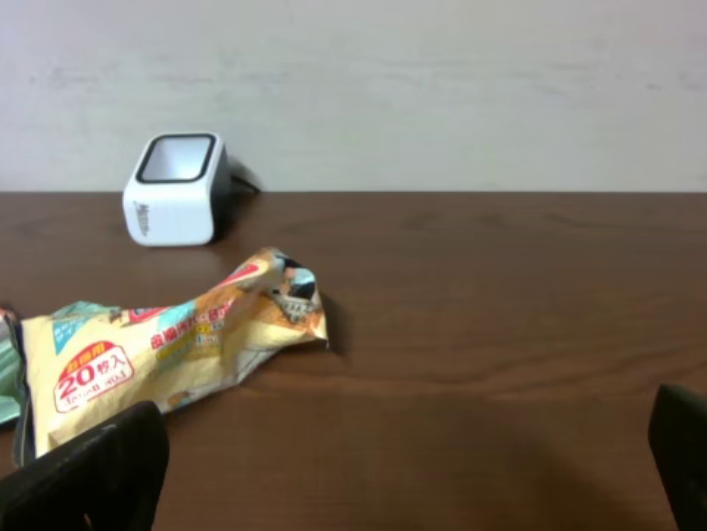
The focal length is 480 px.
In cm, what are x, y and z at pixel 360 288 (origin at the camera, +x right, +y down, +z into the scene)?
(0.7, 2.0, 42.6)

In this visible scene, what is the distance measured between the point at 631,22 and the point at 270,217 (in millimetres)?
447

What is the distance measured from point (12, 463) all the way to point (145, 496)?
0.27m

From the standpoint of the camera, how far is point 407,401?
1.025 feet

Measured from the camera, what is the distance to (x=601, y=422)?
0.28 meters

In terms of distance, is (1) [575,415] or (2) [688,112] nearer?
(1) [575,415]

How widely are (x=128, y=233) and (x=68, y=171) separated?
6.93 inches

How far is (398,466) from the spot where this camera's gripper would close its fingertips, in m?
0.20

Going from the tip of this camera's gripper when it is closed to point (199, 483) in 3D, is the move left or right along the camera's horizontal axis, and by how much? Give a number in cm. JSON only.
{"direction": "left", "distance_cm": 9.4}

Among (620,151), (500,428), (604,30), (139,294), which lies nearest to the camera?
(500,428)

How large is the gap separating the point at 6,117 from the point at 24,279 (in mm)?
262

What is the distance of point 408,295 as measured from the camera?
0.41 meters

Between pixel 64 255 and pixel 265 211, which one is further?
pixel 265 211

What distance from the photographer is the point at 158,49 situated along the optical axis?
546 millimetres

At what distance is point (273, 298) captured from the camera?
0.36 m

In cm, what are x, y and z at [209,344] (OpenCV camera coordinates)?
(-9.1, 5.0, 31.5)

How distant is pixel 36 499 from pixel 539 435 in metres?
0.27

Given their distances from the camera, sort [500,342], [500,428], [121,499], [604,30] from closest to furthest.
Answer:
[121,499]
[500,428]
[500,342]
[604,30]

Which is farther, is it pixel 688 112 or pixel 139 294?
pixel 688 112

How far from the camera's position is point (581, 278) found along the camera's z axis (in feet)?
1.36

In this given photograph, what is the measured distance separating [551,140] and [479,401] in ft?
1.24

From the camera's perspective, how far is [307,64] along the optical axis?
21.11 inches

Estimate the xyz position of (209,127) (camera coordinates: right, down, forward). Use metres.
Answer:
(-0.170, -0.165, 0.586)

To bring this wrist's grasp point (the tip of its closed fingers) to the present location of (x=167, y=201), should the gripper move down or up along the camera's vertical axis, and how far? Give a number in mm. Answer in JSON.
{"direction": "up", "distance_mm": 97}

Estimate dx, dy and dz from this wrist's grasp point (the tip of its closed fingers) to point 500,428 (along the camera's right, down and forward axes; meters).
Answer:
(0.082, 0.066, 0.192)

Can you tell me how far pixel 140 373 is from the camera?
0.27 meters

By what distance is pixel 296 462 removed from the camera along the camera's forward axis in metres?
0.28
